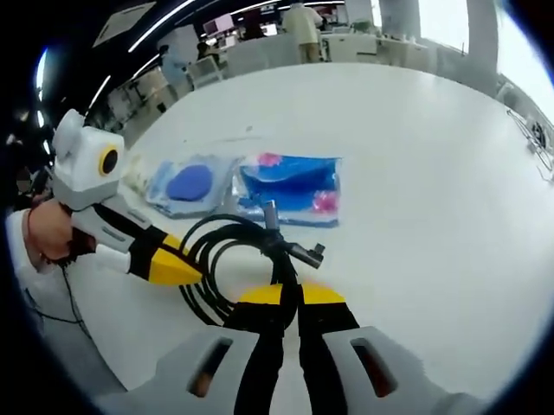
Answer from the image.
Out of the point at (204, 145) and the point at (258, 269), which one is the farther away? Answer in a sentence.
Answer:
Of the point at (204, 145) and the point at (258, 269), the one sitting further away is the point at (204, 145).
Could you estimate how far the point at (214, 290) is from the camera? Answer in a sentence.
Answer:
The estimated depth of the point at (214, 290) from the camera is 14.2 centimetres.
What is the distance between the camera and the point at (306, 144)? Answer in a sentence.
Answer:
Judging by eye, the point at (306, 144) is 29.1 centimetres from the camera.
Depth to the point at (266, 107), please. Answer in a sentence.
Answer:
The point at (266, 107) is at a depth of 41.5 centimetres.
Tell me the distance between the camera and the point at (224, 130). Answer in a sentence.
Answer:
Seen from the camera, the point at (224, 130) lies at a depth of 39.0 centimetres.
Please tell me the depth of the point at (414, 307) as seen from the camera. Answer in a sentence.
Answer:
The point at (414, 307) sits 12.5 centimetres from the camera.
